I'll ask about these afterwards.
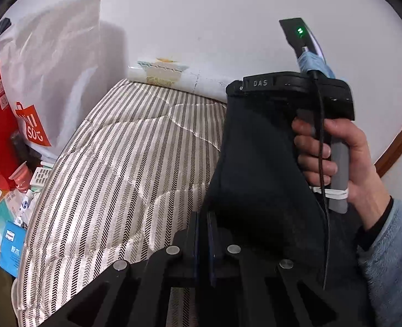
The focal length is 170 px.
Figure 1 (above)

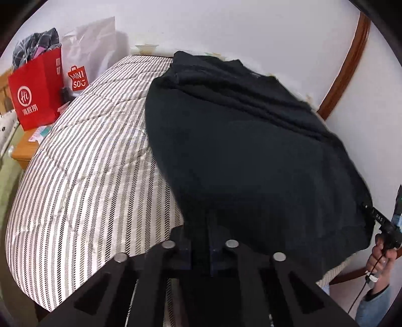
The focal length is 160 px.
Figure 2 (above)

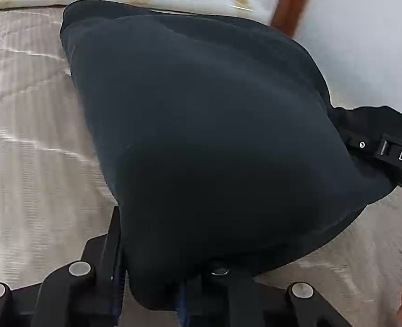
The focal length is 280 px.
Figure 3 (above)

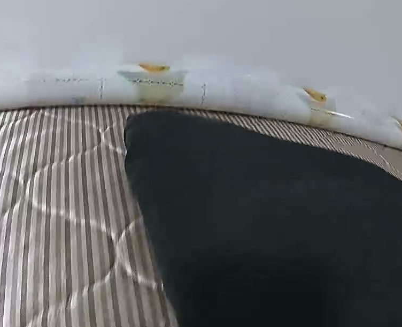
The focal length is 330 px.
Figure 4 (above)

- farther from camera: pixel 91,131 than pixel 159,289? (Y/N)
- Y.
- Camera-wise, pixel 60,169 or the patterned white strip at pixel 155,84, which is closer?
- Pixel 60,169.
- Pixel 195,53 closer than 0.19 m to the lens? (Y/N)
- N.
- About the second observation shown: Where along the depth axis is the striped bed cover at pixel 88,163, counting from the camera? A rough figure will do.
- 0.14 m.
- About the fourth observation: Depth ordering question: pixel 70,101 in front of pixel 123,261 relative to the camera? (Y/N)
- N.
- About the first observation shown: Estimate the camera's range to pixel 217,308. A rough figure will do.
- 0.08 m.
